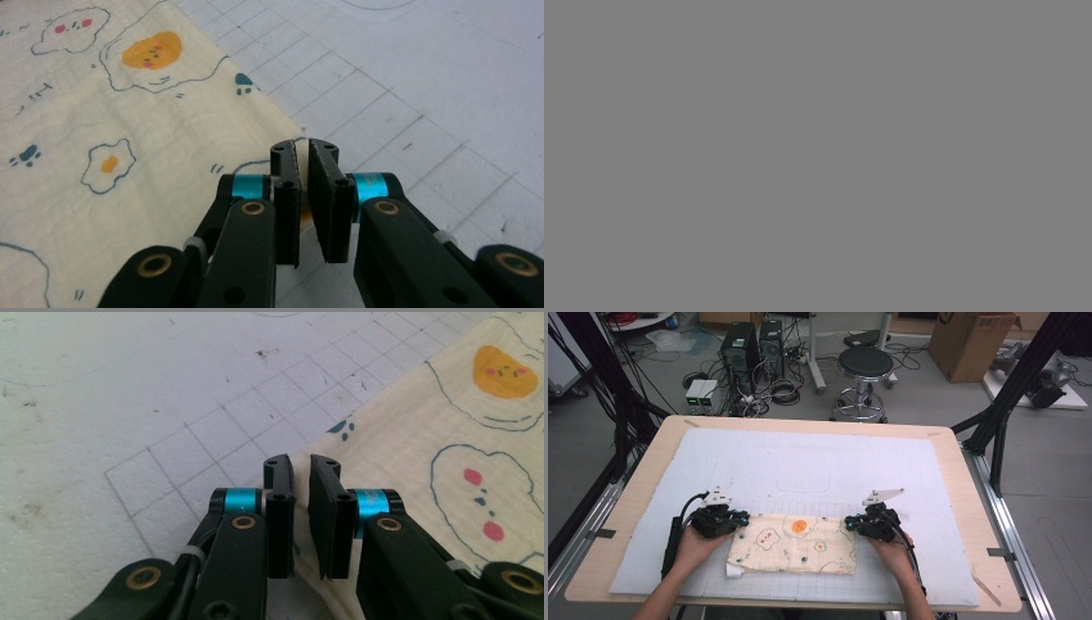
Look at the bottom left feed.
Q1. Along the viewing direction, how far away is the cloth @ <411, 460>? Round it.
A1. Somewhere near 12 cm.

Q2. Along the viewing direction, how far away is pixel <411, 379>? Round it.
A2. Somewhere near 15 cm.

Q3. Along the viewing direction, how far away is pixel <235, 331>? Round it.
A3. Somewhere near 16 cm.

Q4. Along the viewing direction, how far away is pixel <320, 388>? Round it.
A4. Somewhere near 15 cm.

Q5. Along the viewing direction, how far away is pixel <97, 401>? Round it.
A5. Somewhere near 13 cm.

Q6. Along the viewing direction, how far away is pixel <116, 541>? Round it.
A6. Somewhere near 10 cm.

